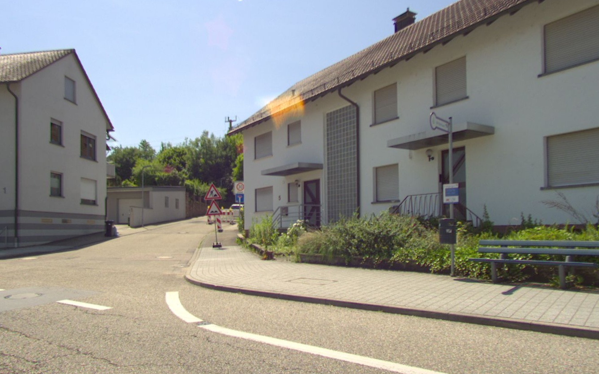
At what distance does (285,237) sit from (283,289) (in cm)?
961

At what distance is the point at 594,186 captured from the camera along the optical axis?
36.0 feet

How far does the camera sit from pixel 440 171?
14542 millimetres

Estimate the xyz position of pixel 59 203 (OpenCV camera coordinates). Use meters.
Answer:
(-12.99, 0.81, 23.14)

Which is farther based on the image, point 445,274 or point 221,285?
point 445,274

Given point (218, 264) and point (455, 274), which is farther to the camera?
point (218, 264)

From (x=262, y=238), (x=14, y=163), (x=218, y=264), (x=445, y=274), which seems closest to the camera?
(x=445, y=274)

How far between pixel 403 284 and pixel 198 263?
301 inches

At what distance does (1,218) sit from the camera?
20.0 m

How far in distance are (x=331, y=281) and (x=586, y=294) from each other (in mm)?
4416

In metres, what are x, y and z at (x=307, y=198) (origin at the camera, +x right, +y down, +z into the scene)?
(0.32, 0.52, 20.43)

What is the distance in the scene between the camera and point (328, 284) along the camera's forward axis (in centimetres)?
932

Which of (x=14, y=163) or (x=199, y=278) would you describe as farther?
(x=14, y=163)

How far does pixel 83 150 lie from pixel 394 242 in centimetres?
2406

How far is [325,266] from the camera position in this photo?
12535mm

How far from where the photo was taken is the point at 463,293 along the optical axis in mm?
7899

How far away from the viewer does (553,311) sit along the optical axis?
21.3ft

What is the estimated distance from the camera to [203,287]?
9.42 metres

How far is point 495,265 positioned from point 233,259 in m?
9.28

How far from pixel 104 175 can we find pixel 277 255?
1798 centimetres

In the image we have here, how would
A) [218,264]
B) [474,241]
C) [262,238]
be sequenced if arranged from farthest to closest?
1. [262,238]
2. [218,264]
3. [474,241]

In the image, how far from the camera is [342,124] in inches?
730

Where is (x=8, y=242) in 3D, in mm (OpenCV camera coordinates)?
(-13787, 2518, 19860)
